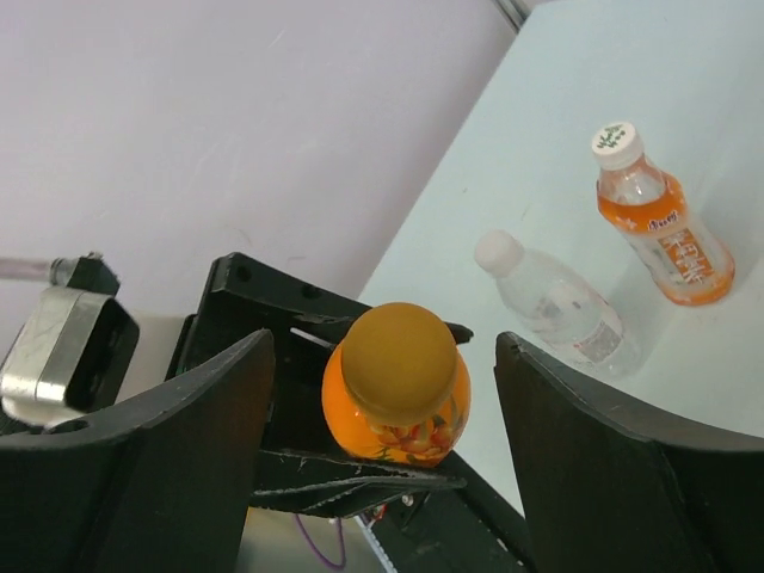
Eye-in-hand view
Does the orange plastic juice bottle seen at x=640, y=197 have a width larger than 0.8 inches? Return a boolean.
true
